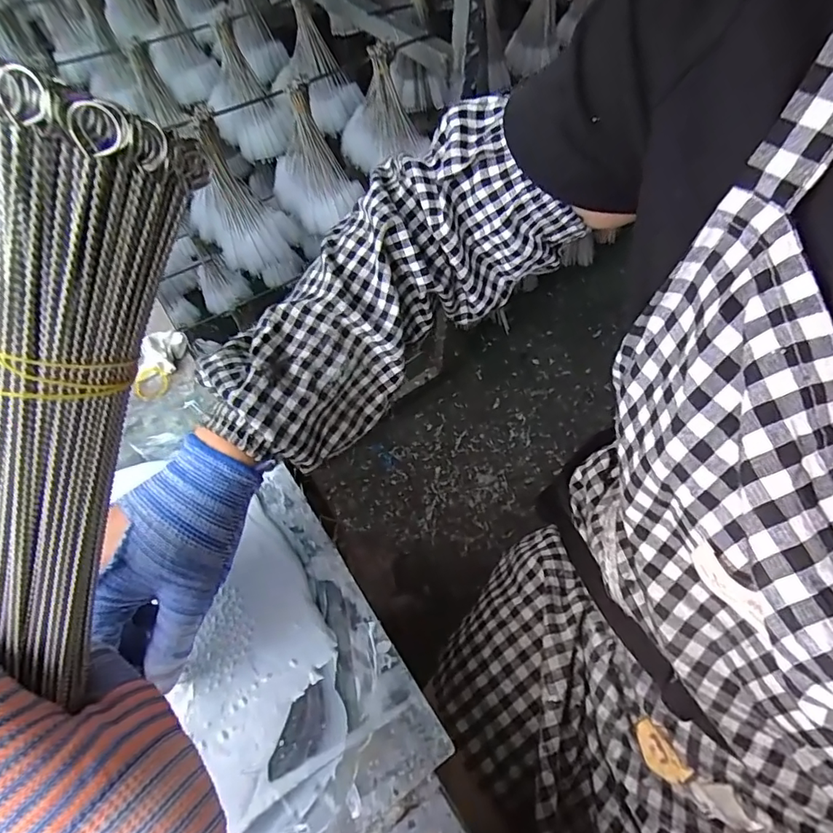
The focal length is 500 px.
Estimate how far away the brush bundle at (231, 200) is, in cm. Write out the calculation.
Opposite edges: (193, 123), (303, 265)
Physical size ≈ 25.9 cm
Size in pixels = √((303 - 193)² + (265 - 123)²) = 180 px
Distance from the camera = focal length · physical size / size in pixels = 500 · 25.9 / 180 = 71.9 cm
